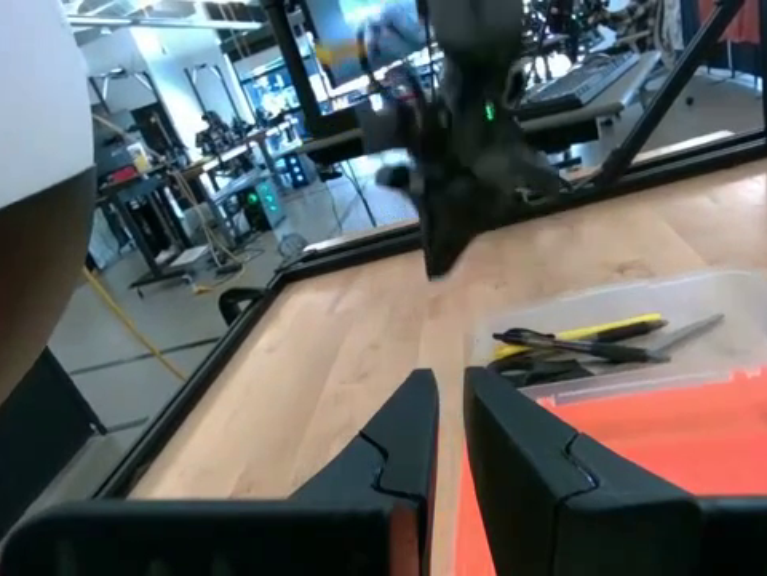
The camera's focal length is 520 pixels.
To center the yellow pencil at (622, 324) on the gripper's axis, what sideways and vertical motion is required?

17.2 cm to the right, 11.2 cm down

